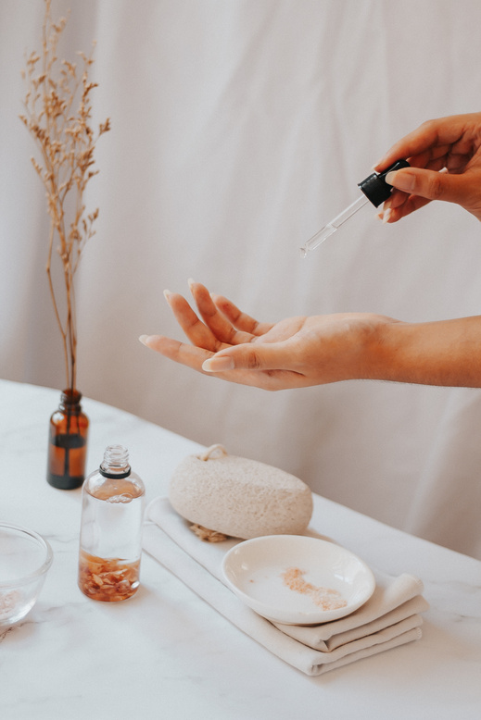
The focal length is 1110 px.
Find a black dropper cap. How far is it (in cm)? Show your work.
Location: (380, 184)
Edges: (367, 198), (403, 160)
Apparent span = √((403 - 367)² + (198 - 160)²) = 52 px
True span ≈ 3.8 cm
Distance from the camera = focal length · true span / apparent span = 1110 · 3.8 / 52 = 81.1 cm
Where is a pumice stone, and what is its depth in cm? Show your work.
Location: (239, 495)
Edges: (170, 480), (311, 512)
Apparent span = √((311 - 170)² + (512 - 480)²) = 145 px
True span ≈ 10.8 cm
Distance from the camera = focal length · true span / apparent span = 1110 · 10.8 / 145 = 82.7 cm
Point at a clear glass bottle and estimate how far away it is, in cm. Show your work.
Location: (110, 528)
Edges: (107, 601), (116, 445)
Apparent span = √((116 - 107)² + (601 - 445)²) = 156 px
True span ≈ 10.8 cm
Distance from the camera = focal length · true span / apparent span = 1110 · 10.8 / 156 = 76.8 cm
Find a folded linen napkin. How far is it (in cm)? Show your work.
Location: (277, 637)
Edges: (144, 545), (413, 639)
Apparent span = √((413 - 144)² + (639 - 545)²) = 285 px
True span ≈ 19.3 cm
Distance from the camera = focal length · true span / apparent span = 1110 · 19.3 / 285 = 75.2 cm
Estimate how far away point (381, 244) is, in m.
1.14
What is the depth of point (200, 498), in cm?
83.4
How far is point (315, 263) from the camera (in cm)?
118.1
